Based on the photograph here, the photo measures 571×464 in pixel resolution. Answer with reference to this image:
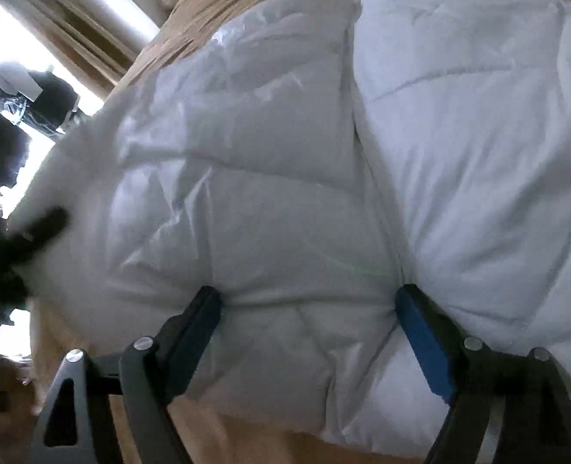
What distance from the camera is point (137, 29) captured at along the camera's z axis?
1.213 metres

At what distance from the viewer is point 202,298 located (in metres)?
0.102

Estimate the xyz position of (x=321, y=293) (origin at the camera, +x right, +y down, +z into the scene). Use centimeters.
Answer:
(1.4, 2.5, 10.5)

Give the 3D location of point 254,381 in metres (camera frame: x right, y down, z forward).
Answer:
(-0.015, 0.066, 0.104)

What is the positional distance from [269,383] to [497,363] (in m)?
0.089

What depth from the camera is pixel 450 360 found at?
0.061 meters

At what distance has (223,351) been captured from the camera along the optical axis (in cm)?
10.7

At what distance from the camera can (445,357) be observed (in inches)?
2.47

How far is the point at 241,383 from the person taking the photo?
0.105 meters

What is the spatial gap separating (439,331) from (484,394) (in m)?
0.029

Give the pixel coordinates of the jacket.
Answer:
(396, 128)

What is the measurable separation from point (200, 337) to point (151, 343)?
22 millimetres

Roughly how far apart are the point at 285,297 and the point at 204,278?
0.038 meters

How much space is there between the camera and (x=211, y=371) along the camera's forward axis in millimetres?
107

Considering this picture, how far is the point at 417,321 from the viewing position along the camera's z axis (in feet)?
0.275
